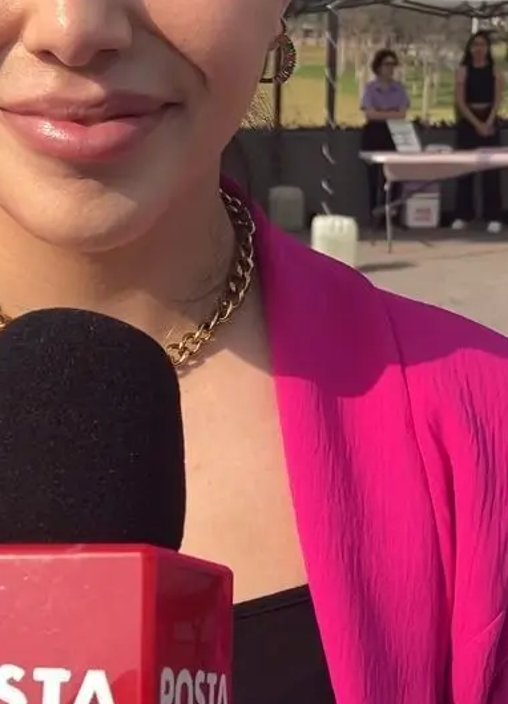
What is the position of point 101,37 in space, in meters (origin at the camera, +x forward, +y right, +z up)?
(0.90, -0.12, 0.24)

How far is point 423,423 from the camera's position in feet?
3.92

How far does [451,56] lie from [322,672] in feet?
48.9

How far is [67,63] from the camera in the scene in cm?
92

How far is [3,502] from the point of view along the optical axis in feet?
2.56

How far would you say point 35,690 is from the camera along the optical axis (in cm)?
66

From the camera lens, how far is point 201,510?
3.92 ft

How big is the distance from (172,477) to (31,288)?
40cm

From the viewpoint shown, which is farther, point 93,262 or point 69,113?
point 93,262

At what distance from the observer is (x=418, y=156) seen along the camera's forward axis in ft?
35.2

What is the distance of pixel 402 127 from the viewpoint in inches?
456

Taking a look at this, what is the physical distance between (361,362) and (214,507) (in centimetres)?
21

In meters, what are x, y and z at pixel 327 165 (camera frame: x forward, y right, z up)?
(12.17, 0.76, 1.91)

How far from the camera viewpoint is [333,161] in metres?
12.1

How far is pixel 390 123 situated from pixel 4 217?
35.3ft

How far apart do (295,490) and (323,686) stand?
0.18m

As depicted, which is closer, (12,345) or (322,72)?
(12,345)

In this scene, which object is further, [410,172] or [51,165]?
[410,172]

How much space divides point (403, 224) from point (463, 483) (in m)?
10.6

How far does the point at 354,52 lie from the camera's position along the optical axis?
1325 centimetres

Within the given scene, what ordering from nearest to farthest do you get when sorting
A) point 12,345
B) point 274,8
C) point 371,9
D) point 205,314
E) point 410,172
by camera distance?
point 12,345, point 274,8, point 205,314, point 410,172, point 371,9

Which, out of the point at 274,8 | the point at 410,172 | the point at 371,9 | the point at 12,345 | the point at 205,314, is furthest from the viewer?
the point at 371,9

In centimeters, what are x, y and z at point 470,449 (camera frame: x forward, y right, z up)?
(118, 21, -9)
